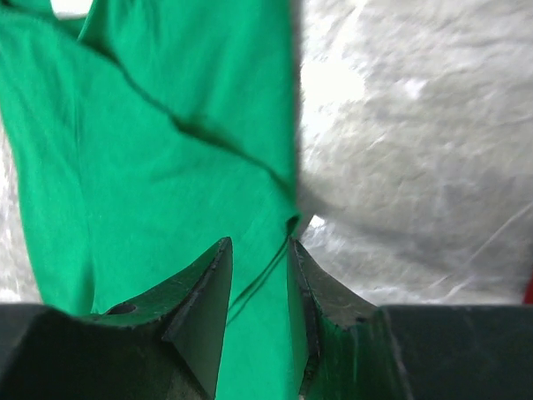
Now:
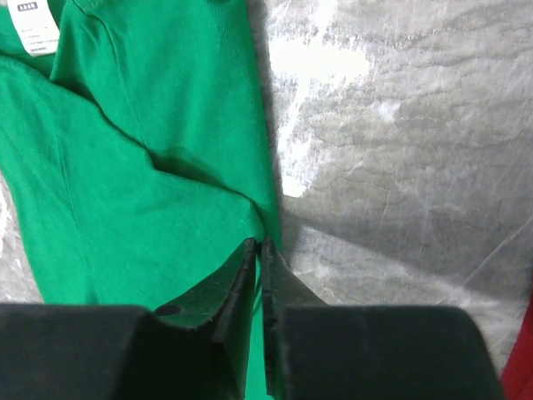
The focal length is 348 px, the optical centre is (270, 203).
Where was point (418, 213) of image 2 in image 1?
[434, 187]
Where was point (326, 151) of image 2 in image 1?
[349, 125]
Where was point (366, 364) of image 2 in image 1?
on the gripper
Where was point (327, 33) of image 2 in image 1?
[363, 10]
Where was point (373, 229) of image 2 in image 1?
[388, 203]
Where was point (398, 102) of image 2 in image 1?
[424, 80]
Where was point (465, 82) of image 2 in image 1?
[490, 63]
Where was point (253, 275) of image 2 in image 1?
on the gripper
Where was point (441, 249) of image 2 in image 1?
[452, 224]
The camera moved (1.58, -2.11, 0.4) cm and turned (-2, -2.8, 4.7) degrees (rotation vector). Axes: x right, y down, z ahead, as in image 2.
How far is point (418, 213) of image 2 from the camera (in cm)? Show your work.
In image 1: (434, 187)
Lens distortion: small
Without the rotation = (434, 187) rotated by (2, 2.8, -4.7) degrees = (453, 160)
Parallax in y = 160 - 213 = -53 px
Pixels from centre = 160 - 203 = -43 px
Depth = (focal length * move down - pixels from centre * move ahead) / parallax = (348 * (-2.11) - (-43) * 0.4) / (-53) = (-734.28 - (-17.2)) / (-53) = -717.08 / (-53) = 13.5 cm
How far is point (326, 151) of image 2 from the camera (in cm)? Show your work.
In image 1: (349, 125)
Lens distortion: small
Without the rotation = (349, 125) rotated by (2, 2.8, -4.7) degrees = (361, 104)
Parallax in y = 104 - 151 = -47 px
Pixels from centre = 104 - 203 = -99 px
Depth = (focal length * move down - pixels from centre * move ahead) / parallax = (348 * (-2.11) - (-99) * 0.4) / (-47) = (-734.28 - (-39.6)) / (-47) = -694.68 / (-47) = 14.8 cm
